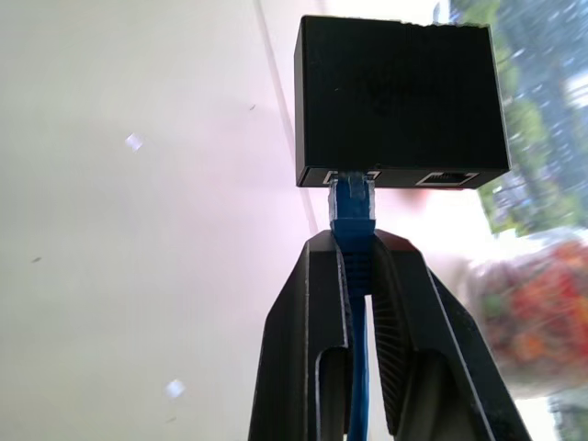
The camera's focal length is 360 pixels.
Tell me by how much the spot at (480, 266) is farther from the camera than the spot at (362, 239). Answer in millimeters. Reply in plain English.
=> 277mm.
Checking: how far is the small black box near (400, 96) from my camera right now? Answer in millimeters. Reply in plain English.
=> About 95mm from the camera.
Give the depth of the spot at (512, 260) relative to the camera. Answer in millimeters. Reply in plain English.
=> Roughly 353mm.
